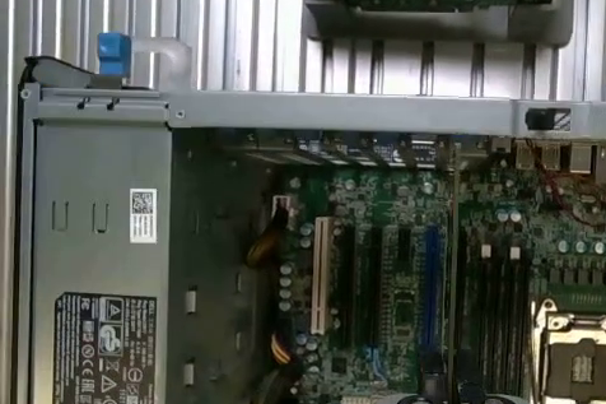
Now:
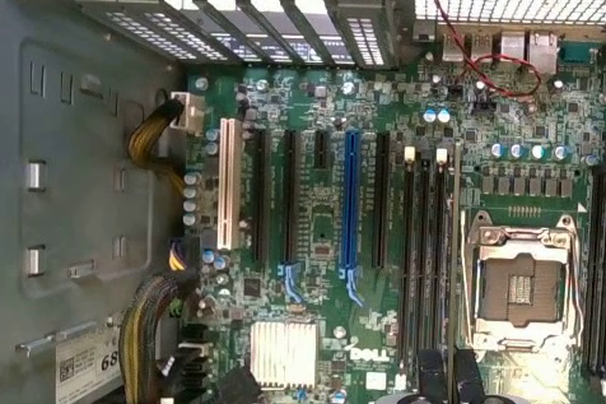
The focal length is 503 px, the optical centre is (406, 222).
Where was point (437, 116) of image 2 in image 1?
[509, 216]
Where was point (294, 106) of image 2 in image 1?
[378, 203]
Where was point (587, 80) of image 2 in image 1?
out of view
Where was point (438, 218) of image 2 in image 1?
[509, 306]
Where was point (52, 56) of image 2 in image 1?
[203, 196]
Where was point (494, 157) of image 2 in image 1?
[560, 252]
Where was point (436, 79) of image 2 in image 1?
[508, 183]
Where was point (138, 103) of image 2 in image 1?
[248, 212]
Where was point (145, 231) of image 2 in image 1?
[251, 321]
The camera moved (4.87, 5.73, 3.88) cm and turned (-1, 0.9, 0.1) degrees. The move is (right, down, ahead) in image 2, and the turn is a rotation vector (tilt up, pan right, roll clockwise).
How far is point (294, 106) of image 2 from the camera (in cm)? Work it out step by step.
In image 1: (378, 203)
Lens distortion: small
With the camera's turn undone = (378, 203) rotated by (1, -0.9, -0.1) degrees = (370, 194)
Parallax in y = 194 − 106 = 88 px
Pixels from centre = 194 − 222 = -28 px
Depth = (focal length × move down − pixels from centre × move ahead) / parallax = (503 × 5.73 − (-28) × 3.88) / 88 = (2882.19 − (-108.64)) / 88 = 2990.83 / 88 = 34.0 cm
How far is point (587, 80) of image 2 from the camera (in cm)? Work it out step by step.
In image 1: out of view, so can't triangulate
Estimated depth ≈ 33.0 cm
